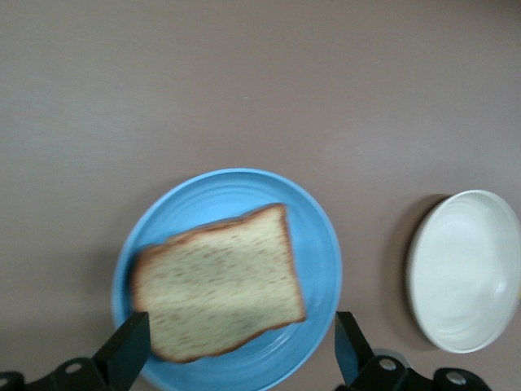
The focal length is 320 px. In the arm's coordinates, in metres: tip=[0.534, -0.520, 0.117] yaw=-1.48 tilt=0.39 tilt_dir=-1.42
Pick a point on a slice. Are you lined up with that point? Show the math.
Slice: pixel (214, 287)
Spot straight below the gripper: (203, 268)
Gap right in the image ≈ 0.008 m
Gap up in the image ≈ -0.017 m
Image right, in the arm's axes = (cos(yaw), sin(yaw)) = (cos(-1.48), sin(-1.48)) = (0.091, -0.996)
Image up, in the arm's axes = (-sin(yaw), cos(yaw)) = (0.996, 0.091)
Move = gap right × image right + gap up × image up = 0.008 × (0.091, -0.996) + (-0.017) × (0.996, 0.091) = (-0.016, -0.010) m
Target = tip + move = (0.534, -0.520) + (-0.016, -0.010) = (0.518, -0.530) m
Length of the move = √((-0.016)² + (-0.010)²) = 0.019 m
Lined up (within 0.02 m)? 0.019 < 0.02, so yes
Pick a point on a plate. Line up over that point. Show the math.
Plate: pixel (464, 269)
Spot straight below the gripper: (203, 268)
Gap right in the image ≈ 0.345 m
Gap up in the image ≈ -0.052 m
Image right, in the arm's axes = (cos(yaw), sin(yaw)) = (cos(-1.48), sin(-1.48)) = (0.091, -0.996)
Image up, in the arm's axes = (-sin(yaw), cos(yaw)) = (0.996, 0.091)
Move = gap right × image right + gap up × image up = 0.345 × (0.091, -0.996) + (-0.052) × (0.996, 0.091) = (-0.020, -0.348) m
Target = tip + move = (0.534, -0.520) + (-0.020, -0.348) = (0.514, -0.868) m
Length of the move = √((-0.020)² + (-0.348)²) = 0.349 m
Lined up already (within 0.02 m)? 0.349 ≥ 0.02, so no
